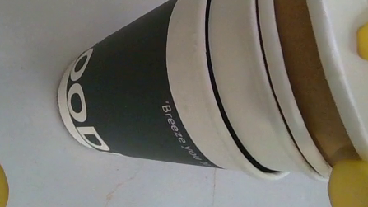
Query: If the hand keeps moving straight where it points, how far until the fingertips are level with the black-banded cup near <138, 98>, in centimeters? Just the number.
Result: 3.1
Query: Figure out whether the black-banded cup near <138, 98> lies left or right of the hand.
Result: left
